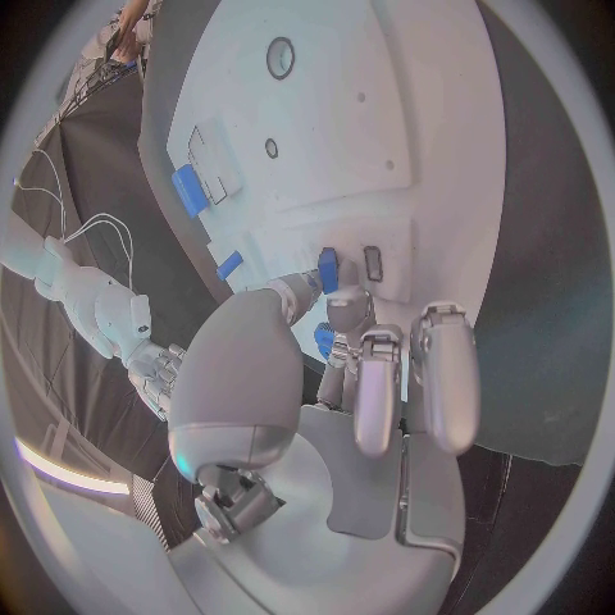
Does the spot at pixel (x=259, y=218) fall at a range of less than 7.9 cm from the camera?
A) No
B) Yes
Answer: A
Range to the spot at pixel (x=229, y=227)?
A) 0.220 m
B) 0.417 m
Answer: A
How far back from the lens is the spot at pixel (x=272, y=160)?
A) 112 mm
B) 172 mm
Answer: A
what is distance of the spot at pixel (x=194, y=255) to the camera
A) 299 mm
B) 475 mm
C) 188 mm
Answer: B
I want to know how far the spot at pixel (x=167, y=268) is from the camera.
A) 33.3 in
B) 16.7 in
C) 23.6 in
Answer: A
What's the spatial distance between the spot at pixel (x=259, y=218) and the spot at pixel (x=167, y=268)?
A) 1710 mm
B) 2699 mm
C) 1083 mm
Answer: C
